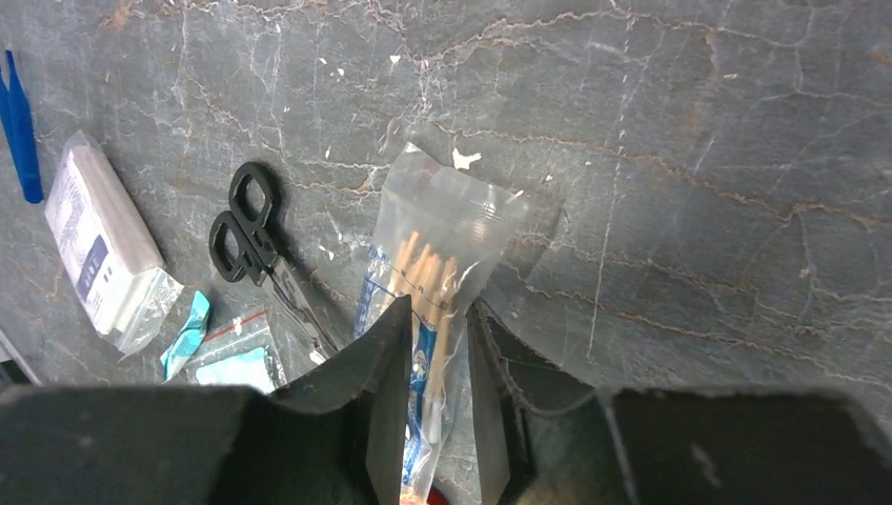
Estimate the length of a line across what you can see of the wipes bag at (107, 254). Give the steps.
Physical size ≈ 11.6 cm
Endpoints: (58, 170), (155, 335)
Size in the image = √((155 - 58)² + (335 - 170)²) = 191 px
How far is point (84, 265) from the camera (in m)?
0.268
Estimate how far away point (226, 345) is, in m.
0.245
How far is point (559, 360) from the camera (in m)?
0.152
